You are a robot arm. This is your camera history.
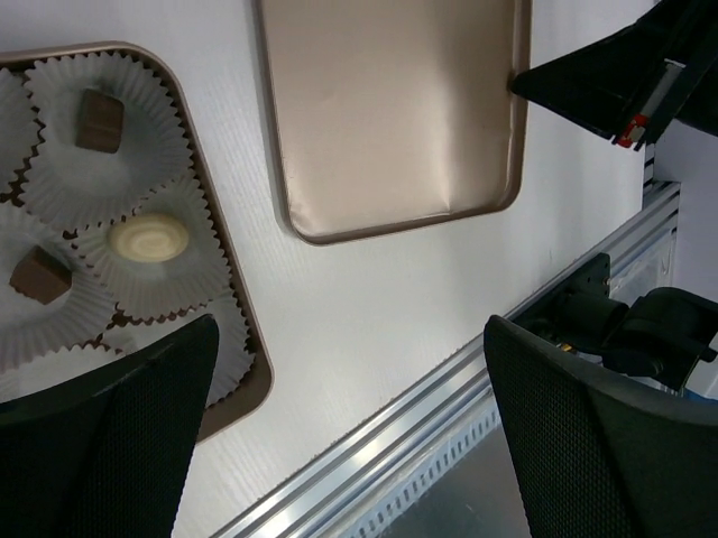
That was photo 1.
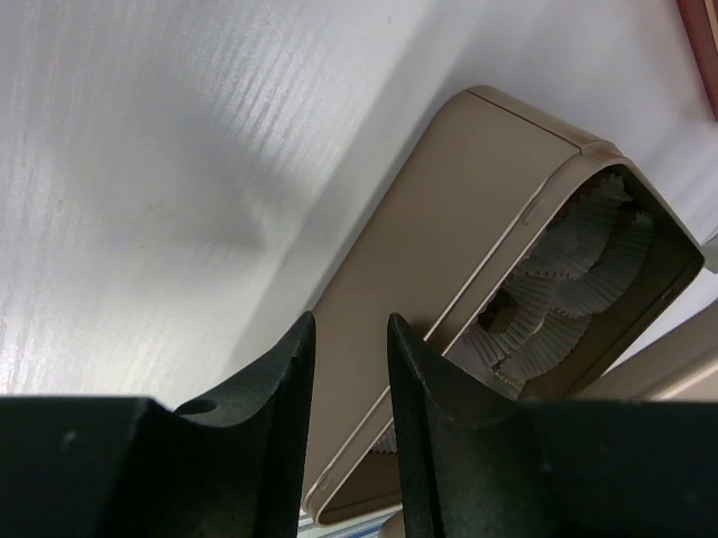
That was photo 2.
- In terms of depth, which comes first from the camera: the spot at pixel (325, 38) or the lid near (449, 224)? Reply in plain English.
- The spot at pixel (325, 38) is closest.
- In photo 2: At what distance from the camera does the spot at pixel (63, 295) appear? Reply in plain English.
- It's roughly 12.6 centimeters from the lens.
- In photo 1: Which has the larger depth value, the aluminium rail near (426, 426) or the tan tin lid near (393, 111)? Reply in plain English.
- That would be the aluminium rail.
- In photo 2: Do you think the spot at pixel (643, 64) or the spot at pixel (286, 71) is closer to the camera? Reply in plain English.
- The spot at pixel (286, 71) is nearer.
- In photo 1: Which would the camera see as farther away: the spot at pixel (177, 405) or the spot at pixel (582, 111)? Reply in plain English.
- The spot at pixel (582, 111) is the farther one.
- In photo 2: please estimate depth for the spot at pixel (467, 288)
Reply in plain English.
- 13.5 centimeters.
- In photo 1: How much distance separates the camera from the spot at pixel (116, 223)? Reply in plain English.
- About 21.5 centimeters.
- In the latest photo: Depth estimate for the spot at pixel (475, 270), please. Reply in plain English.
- Maybe 13.2 centimeters.
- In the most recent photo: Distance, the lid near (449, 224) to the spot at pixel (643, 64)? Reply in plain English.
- That's roughly 14.0 centimeters.
